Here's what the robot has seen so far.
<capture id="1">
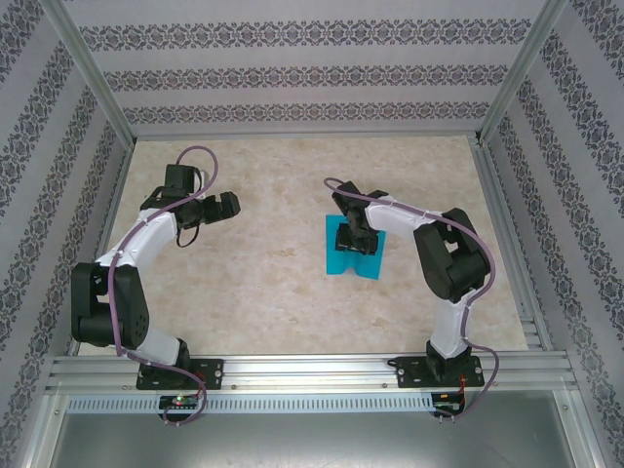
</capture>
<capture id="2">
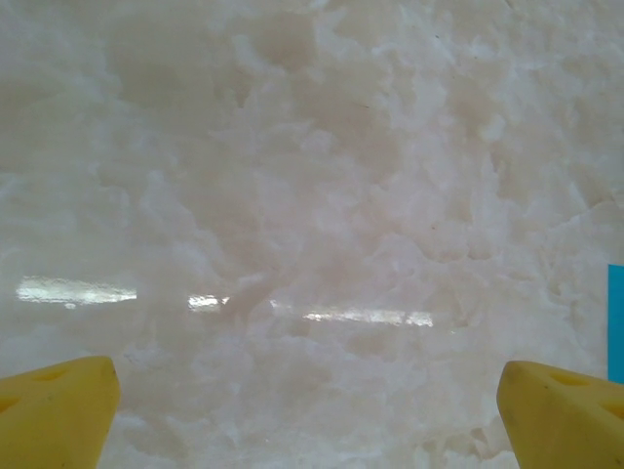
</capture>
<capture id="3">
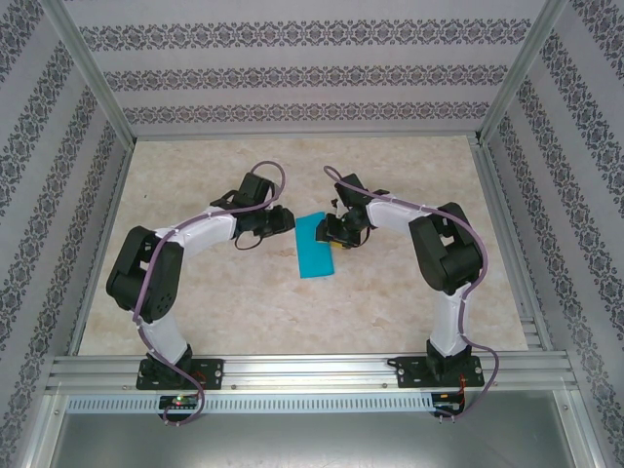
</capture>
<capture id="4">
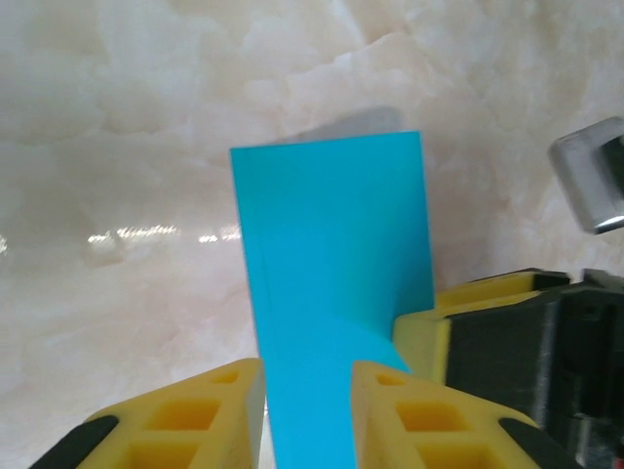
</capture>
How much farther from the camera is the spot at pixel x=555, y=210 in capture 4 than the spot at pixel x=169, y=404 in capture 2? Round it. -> 11 centimetres
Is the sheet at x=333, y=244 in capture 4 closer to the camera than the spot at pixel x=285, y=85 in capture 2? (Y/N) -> Y
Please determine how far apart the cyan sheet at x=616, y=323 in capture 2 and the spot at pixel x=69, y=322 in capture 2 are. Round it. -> 37 centimetres
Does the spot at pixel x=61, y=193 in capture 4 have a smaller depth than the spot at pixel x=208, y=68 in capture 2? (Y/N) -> Y
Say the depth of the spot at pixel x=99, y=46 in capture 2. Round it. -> 18 centimetres
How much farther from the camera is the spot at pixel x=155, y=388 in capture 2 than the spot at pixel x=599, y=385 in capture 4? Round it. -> 6 centimetres
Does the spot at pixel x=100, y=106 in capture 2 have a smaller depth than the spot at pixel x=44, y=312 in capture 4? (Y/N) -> N
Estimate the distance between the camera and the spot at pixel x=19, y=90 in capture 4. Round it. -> 11 centimetres
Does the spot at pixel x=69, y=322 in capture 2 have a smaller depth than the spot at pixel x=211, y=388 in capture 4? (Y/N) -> N
